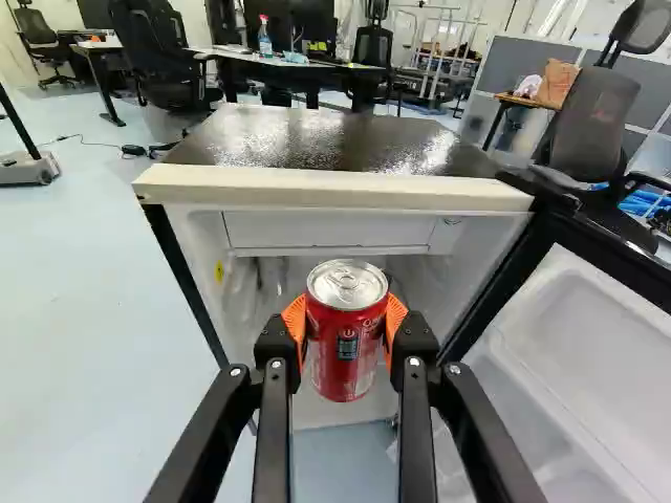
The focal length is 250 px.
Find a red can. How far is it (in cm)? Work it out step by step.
Position in the image: (348, 288)
Edges: (312, 330), (381, 330)
Size in pixels = 381 - 312 = 69 px
Real size ≈ 4.4 cm
Distance = focal length · real size / size in pixels = 250 · 4.4 / 69 = 15.9 cm
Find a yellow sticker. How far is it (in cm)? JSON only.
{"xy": [220, 266], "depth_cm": 35.2}
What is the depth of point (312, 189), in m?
0.252
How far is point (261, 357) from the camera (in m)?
0.133
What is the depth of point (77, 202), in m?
1.543
